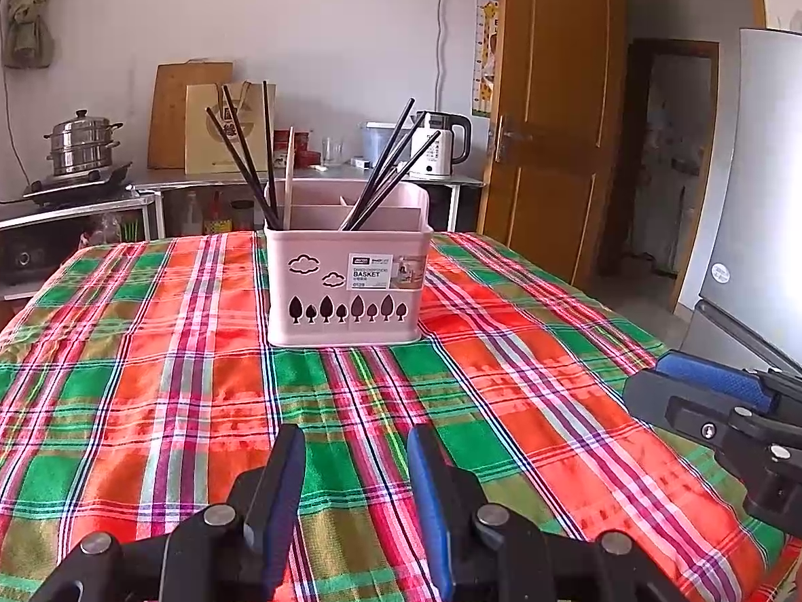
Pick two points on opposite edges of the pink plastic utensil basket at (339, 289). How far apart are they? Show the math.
Actual size ≈ 13.9 cm
Edge pixels: (268, 263), (425, 263)
Size in pixels = 425 - 268 = 157 px
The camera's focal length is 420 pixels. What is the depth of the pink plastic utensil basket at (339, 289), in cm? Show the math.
Distance from the camera = focal length · actual size / size in pixels = 420 · 13.9 / 157 = 37.2 cm
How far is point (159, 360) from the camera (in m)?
0.337
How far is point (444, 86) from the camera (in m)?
1.637
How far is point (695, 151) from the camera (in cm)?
264.8
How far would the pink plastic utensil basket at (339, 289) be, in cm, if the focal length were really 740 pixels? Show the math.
Distance from the camera = focal length · actual size / size in pixels = 740 · 13.9 / 157 = 65.5 cm
